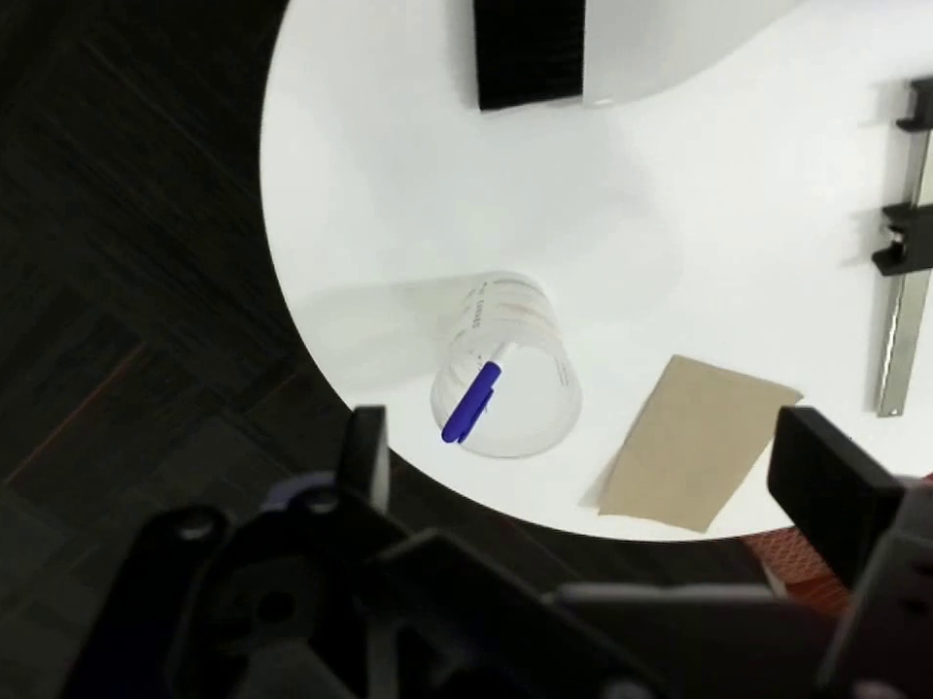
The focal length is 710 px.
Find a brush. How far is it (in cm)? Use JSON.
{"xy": [531, 49], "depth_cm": 41.2}
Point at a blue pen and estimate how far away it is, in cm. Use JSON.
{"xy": [473, 402], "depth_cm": 43.4}
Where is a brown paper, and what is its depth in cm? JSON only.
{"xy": [699, 448], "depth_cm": 57.7}
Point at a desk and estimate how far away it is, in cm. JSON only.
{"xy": [689, 244], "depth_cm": 48.5}
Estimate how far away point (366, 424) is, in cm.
14.4
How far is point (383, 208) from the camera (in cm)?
48.3
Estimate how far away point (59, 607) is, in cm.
187.6
